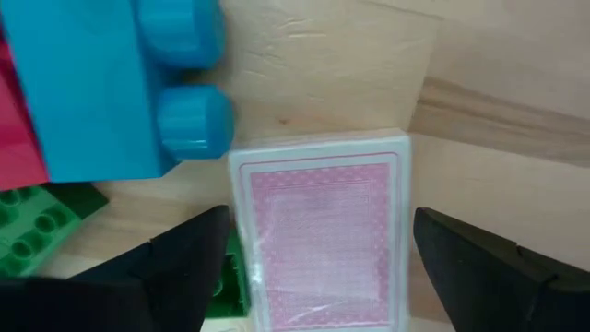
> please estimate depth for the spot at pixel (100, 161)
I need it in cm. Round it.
approx. 9cm
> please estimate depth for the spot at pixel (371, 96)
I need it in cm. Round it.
approx. 12cm
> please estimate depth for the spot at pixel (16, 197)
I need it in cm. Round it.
approx. 11cm
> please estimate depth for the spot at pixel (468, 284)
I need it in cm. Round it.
approx. 8cm
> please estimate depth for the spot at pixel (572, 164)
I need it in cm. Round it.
approx. 13cm
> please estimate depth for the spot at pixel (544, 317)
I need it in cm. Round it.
approx. 6cm
